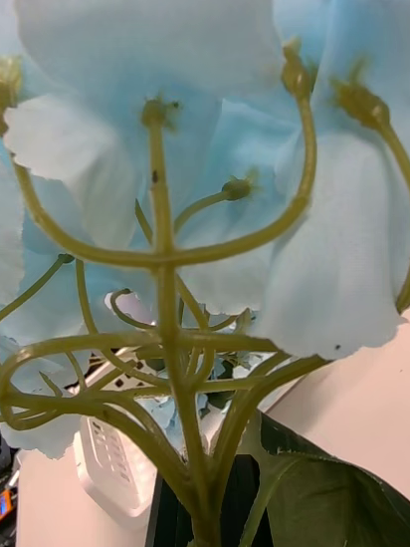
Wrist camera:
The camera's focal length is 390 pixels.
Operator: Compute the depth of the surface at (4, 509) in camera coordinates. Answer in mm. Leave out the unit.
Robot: 1707
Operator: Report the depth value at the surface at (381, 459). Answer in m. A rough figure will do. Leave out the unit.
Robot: 0.43
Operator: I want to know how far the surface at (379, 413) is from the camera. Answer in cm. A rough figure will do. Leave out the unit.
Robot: 47
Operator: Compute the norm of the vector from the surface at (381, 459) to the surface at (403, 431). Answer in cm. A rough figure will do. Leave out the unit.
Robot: 4
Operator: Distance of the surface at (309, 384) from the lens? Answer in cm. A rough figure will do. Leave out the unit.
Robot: 57
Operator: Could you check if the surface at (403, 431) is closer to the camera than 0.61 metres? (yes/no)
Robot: yes
